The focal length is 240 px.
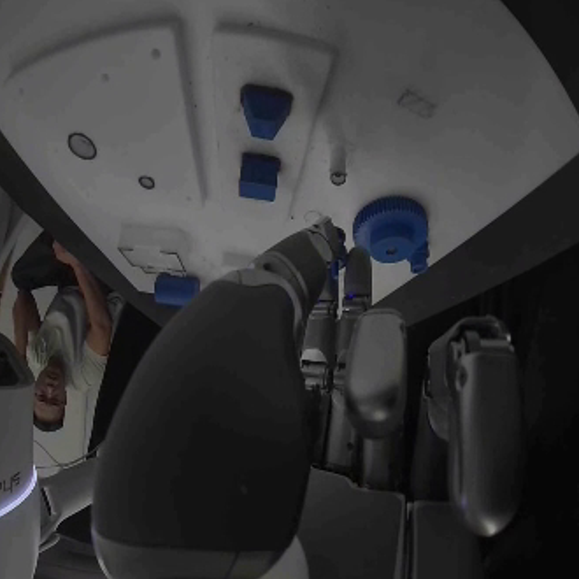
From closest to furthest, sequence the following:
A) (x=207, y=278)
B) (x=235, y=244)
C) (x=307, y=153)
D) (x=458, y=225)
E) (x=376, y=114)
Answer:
(x=376, y=114)
(x=307, y=153)
(x=458, y=225)
(x=235, y=244)
(x=207, y=278)

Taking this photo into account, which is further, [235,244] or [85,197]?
[235,244]

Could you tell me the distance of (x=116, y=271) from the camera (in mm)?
304

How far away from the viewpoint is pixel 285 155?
13.2cm

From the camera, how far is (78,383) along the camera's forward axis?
81.9 centimetres

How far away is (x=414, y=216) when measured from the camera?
0.516 ft

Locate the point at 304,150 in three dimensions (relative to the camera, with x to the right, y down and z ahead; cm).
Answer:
(0.9, -6.4, 12.8)

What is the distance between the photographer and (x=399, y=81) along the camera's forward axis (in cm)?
9.4

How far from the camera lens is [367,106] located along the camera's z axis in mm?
109

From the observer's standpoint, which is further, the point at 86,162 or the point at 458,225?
the point at 458,225

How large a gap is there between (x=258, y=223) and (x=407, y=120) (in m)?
0.122

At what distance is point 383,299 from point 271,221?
210 mm

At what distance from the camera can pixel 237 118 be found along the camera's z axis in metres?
0.112

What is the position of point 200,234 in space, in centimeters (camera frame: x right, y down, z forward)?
(-8.5, -4.4, 21.9)

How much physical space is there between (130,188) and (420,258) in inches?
9.44

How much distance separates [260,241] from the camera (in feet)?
0.728

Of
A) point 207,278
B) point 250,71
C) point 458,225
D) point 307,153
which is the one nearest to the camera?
point 250,71

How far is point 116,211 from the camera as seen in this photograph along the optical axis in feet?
0.604

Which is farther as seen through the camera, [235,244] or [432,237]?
[235,244]

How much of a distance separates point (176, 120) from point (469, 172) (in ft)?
0.589

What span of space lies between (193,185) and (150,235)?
0.087m

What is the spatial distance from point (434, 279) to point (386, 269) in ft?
0.226

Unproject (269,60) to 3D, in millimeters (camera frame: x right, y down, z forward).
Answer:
(-8, -80, 87)
